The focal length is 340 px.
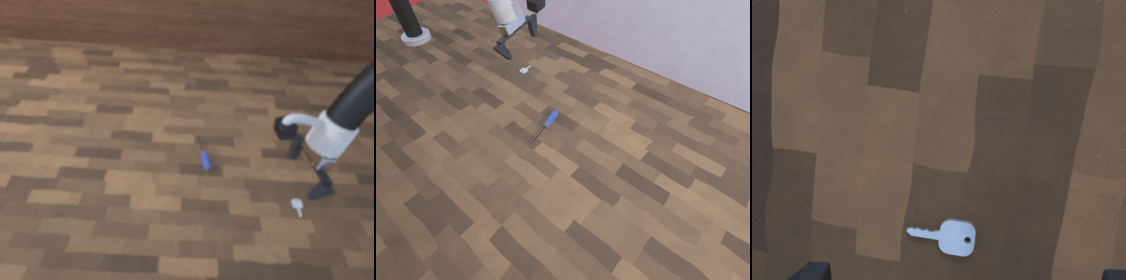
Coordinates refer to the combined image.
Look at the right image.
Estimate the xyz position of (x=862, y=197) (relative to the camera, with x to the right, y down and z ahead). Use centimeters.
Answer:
(-4.7, 3.5, 21.2)

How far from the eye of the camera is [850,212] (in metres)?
0.215

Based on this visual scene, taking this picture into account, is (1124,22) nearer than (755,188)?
Yes

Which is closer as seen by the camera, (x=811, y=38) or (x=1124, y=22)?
(x=1124, y=22)

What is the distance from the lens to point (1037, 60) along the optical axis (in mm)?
189

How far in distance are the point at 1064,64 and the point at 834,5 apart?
13.4 cm

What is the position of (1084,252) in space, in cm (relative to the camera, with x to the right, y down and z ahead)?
(8.4, 6.5, 19.9)

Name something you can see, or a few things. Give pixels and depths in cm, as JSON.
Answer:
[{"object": "key", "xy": [950, 236], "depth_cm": 20.5}]

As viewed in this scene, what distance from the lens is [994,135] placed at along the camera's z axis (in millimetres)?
197

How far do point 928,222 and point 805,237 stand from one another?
81mm

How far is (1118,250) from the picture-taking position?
197mm

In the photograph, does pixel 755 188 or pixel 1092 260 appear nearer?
pixel 1092 260

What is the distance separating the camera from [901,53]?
0.198m

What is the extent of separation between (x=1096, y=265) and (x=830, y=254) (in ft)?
0.530

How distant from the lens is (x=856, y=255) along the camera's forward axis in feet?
0.716

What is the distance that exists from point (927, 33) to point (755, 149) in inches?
5.10

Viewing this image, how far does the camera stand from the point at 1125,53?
183 mm

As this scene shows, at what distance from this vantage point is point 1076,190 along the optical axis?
0.195 m
